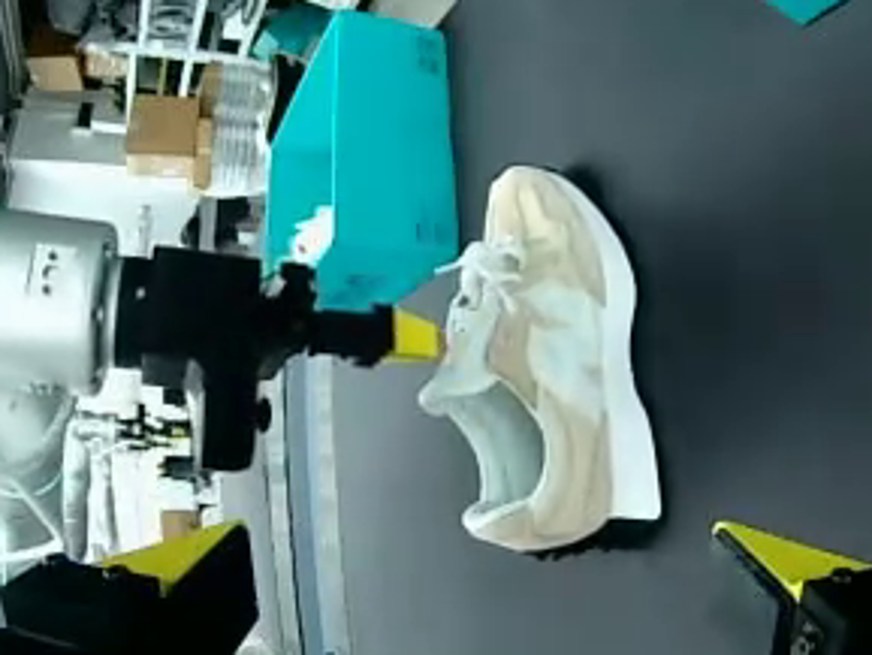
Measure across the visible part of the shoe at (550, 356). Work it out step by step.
Physical span ≈ 12.8 cm
Edge pixels: (438, 370), (630, 347)
Span in pixels = √((630 − 438)² + (370 − 347)²) = 193 px
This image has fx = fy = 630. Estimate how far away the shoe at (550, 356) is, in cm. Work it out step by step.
Depth = focal length × physical span / span in pixels = 630 × 12.8 / 193 = 41.8 cm
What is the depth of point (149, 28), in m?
3.413
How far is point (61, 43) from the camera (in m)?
3.784
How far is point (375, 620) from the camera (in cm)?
84.6
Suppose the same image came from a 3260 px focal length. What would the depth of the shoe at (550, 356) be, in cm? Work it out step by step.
Depth = focal length × physical span / span in pixels = 3260 × 12.8 / 193 = 216.2 cm
